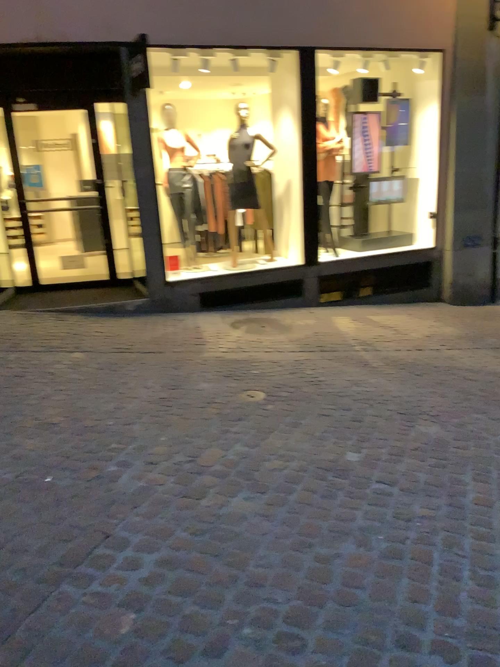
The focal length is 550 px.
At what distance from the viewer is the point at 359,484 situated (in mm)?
2545

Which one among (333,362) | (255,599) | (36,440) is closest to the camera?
(255,599)

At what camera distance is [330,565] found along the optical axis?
6.45 ft

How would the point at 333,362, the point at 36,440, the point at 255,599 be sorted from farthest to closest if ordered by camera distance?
the point at 333,362 > the point at 36,440 > the point at 255,599

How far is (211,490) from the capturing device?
247 centimetres

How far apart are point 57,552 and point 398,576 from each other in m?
1.23

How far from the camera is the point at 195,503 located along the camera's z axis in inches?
92.9

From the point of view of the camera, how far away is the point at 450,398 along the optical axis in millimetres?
3736

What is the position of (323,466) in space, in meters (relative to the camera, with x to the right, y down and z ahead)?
(0.36, 0.69, 2.72)

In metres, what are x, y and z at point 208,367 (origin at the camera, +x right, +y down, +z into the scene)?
(-0.32, 0.33, 4.37)

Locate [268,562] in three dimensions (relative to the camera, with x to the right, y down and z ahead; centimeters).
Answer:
(7, 85, 197)

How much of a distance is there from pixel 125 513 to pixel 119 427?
0.91 metres

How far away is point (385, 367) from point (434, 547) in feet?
8.35

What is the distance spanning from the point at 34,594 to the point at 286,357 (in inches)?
124

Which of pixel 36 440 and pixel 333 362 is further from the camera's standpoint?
pixel 333 362

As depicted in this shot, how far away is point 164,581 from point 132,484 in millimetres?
683

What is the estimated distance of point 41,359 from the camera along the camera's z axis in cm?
443

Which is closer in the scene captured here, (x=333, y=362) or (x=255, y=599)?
(x=255, y=599)

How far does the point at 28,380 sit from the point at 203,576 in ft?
8.33

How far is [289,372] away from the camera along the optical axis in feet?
14.1

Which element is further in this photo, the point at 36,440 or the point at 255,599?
the point at 36,440

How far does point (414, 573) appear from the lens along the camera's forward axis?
6.35 ft

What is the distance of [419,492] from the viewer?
2480 millimetres
